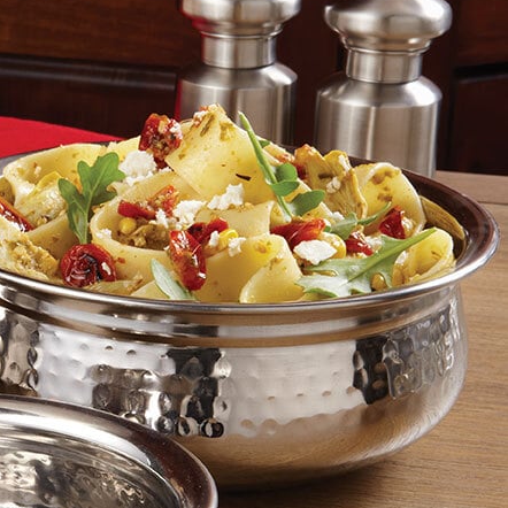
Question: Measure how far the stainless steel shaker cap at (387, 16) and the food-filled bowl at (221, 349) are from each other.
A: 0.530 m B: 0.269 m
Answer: B

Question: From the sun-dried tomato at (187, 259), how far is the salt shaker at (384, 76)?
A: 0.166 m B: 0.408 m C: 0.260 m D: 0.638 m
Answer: C

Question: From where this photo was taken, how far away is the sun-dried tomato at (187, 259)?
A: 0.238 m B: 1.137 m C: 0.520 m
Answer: C

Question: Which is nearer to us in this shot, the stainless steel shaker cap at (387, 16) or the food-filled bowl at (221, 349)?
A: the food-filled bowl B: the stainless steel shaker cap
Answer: A

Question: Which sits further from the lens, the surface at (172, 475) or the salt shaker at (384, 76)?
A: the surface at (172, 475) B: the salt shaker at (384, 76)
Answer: B

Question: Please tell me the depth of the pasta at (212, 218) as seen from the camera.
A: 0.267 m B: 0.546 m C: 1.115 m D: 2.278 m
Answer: B

